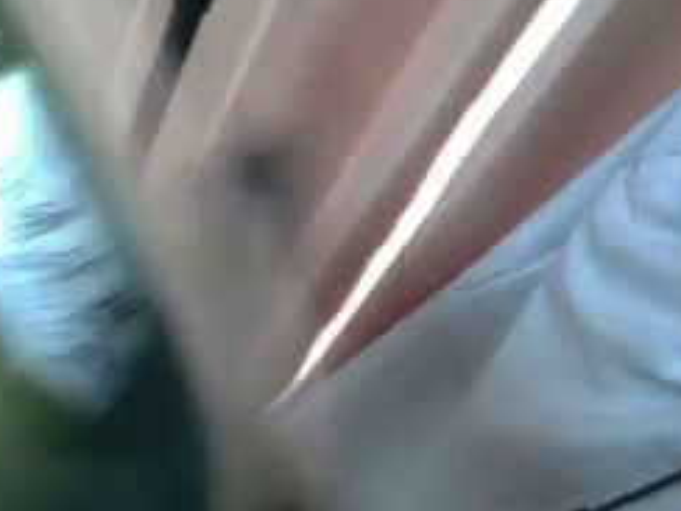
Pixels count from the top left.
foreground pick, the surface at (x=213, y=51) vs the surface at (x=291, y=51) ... The surface at (x=291, y=51).
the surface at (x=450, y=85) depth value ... 63.8 cm.
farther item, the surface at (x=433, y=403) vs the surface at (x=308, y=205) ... The surface at (x=308, y=205).
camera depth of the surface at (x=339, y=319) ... 84.3 cm.
